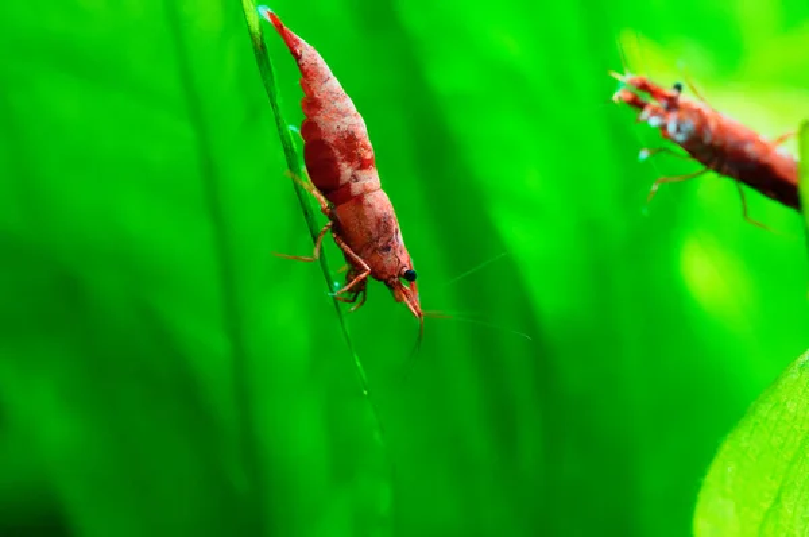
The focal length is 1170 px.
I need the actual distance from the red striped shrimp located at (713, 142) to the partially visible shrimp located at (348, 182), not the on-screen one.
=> They're about 3.0 cm apart.
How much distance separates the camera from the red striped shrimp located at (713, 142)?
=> Its depth is about 8.5 cm.
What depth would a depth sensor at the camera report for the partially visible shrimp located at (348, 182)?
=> The depth is 7.0 cm.
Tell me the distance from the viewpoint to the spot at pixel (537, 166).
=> Estimated at 7.7 cm.
